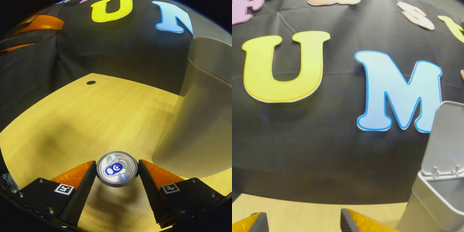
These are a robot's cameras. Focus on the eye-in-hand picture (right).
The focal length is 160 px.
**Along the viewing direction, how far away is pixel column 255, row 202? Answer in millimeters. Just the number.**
480

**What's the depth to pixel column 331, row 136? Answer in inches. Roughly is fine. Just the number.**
21

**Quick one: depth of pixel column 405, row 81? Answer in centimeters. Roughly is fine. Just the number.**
58

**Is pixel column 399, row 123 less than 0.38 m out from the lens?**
No

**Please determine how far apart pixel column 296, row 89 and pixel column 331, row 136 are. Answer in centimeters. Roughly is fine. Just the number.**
22

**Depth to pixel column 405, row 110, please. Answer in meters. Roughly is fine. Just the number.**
0.58

